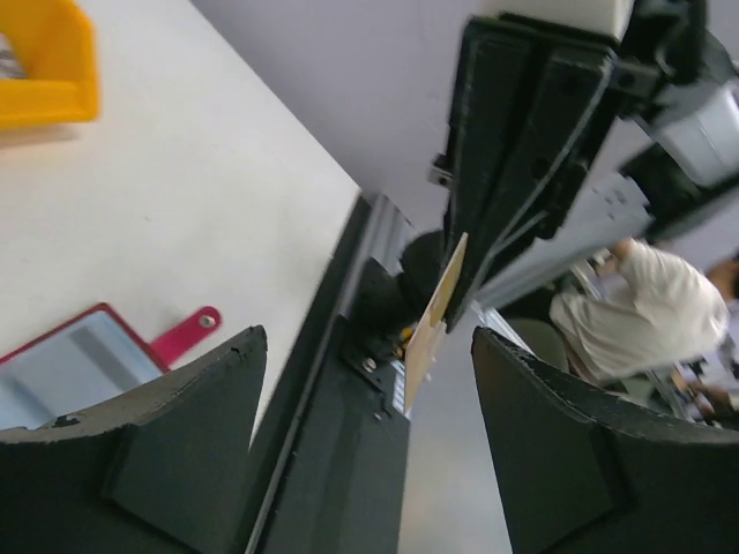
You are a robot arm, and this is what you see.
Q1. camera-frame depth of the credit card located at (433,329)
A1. I'd estimate 20.7 centimetres.

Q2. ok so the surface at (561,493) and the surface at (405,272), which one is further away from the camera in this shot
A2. The surface at (405,272), I'd say.

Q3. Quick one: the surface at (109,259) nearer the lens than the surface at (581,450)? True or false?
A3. false

